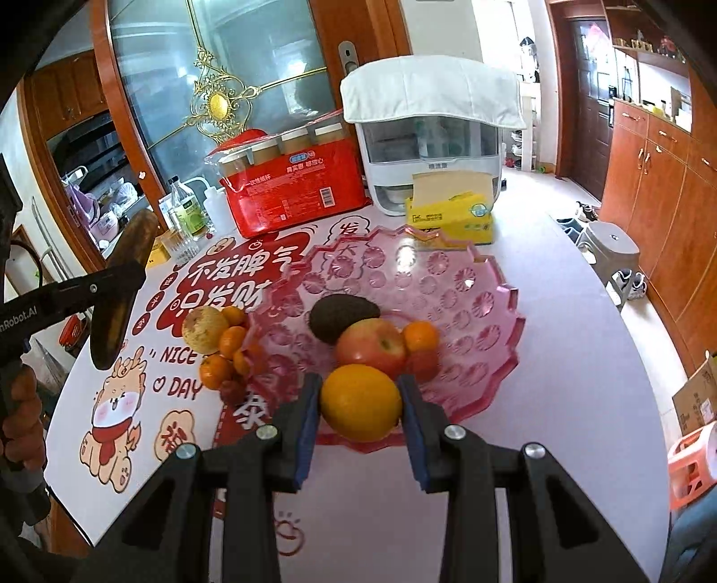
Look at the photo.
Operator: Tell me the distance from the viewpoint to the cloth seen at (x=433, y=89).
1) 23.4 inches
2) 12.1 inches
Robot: 2
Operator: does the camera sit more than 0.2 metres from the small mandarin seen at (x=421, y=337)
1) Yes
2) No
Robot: 1
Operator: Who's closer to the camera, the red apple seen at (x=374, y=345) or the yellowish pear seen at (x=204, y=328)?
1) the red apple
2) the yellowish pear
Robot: 1
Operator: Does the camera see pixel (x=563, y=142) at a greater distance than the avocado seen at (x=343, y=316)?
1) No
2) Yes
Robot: 2
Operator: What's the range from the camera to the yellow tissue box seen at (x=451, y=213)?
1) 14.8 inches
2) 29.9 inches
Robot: 1
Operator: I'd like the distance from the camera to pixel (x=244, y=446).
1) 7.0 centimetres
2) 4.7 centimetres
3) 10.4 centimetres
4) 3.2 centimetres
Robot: 1
